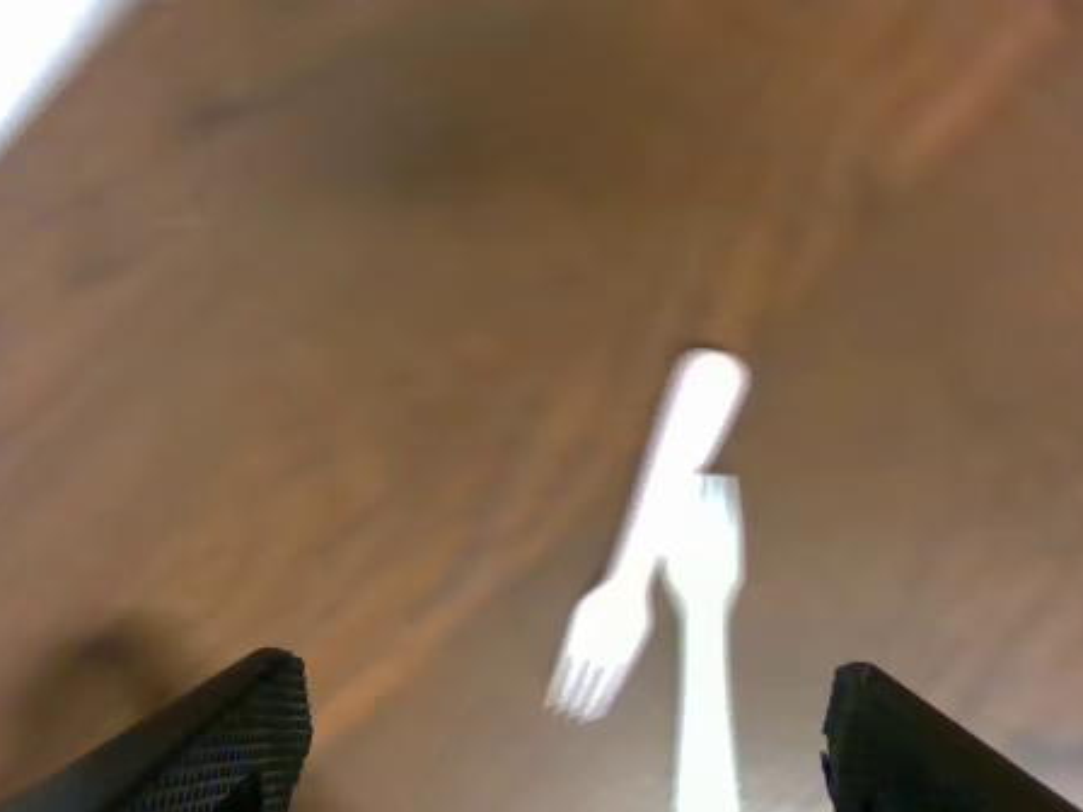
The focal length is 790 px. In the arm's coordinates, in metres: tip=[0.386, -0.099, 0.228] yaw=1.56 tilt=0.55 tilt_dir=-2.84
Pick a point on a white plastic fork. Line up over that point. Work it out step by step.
White plastic fork: pixel (704, 387)
Spot straight below the gripper: (667, 568)
Gap right in the picture ≈ 0.015 m
Gap up in the picture ≈ 0.075 m
Picture right, in the arm's axes = (cos(yaw), sin(yaw)) = (cos(1.56), sin(1.56)) = (0.011, 1.000)
Picture up, in the arm's axes = (-sin(yaw), cos(yaw)) = (-1.000, 0.011)
Move = gap right · picture right + gap up · picture up = 0.015 · (0.011, 1.000) + 0.075 · (-1.000, 0.011) = (-0.075, 0.016) m
Target = tip + move = (0.386, -0.099) + (-0.075, 0.016) = (0.311, -0.083) m
Distance to move = √((-0.075)² + 0.016²) = 0.077 m
Lined up already (within 0.02 m)? 0.077 ≥ 0.02, so no
